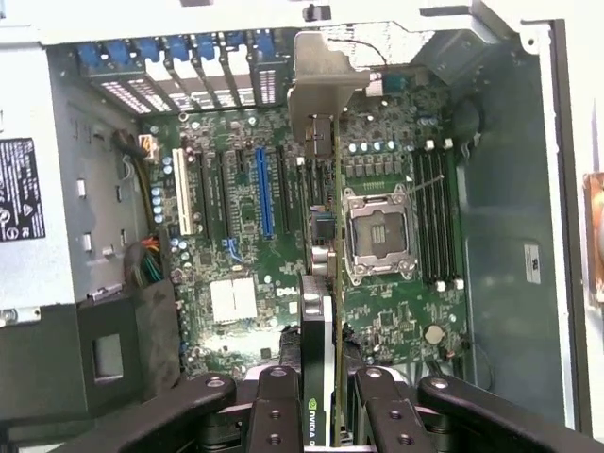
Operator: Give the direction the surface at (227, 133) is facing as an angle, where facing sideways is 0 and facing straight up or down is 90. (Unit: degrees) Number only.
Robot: 89
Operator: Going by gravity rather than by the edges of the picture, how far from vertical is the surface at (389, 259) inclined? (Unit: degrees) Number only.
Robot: 87
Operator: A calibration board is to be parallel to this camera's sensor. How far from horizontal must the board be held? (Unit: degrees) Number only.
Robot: 3
